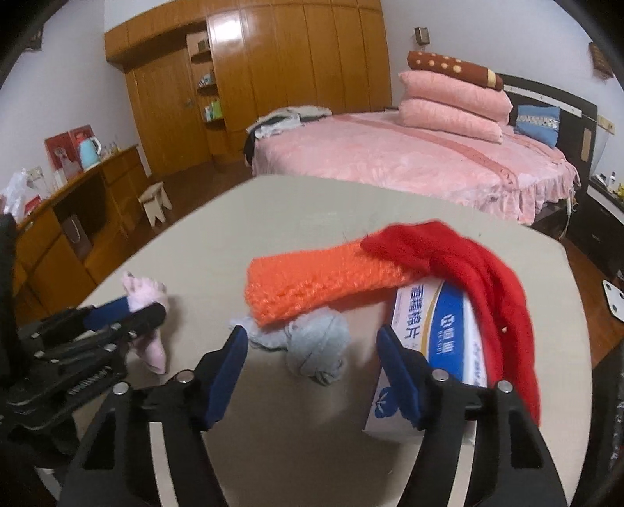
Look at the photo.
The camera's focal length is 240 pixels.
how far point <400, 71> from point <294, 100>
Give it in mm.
1557 millimeters
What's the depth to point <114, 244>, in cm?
111.3 centimeters
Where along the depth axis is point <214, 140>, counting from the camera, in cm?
265.4 centimeters
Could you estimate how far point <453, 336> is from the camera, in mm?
100 millimeters
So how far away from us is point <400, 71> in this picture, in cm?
229.9 centimeters
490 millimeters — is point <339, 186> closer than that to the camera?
Yes
